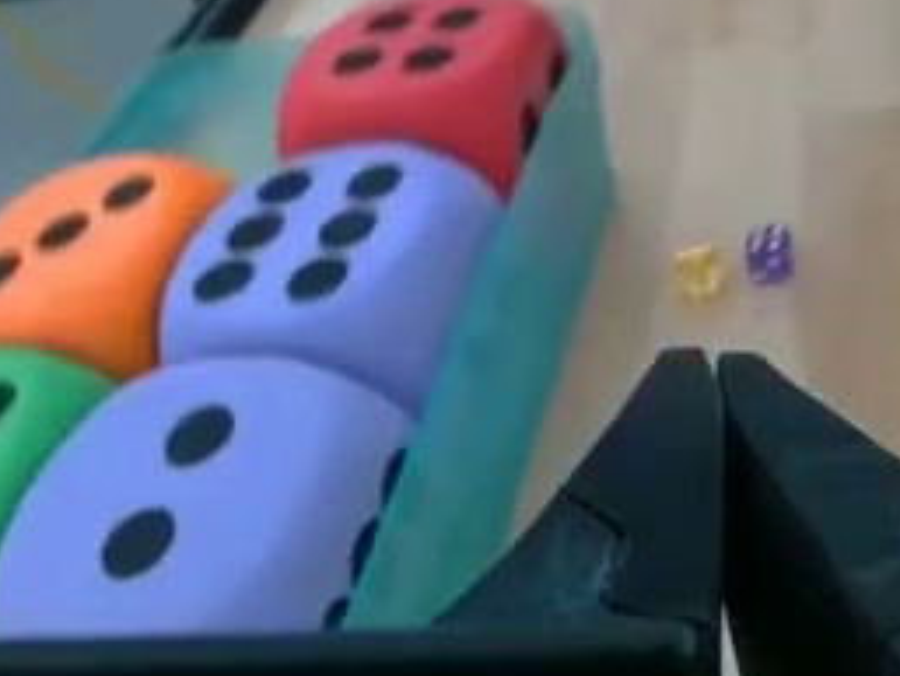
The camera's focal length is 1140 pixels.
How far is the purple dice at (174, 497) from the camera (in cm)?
25.7
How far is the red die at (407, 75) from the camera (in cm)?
37.1
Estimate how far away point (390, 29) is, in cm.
37.9
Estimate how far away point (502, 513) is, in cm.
30.7
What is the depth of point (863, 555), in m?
0.067
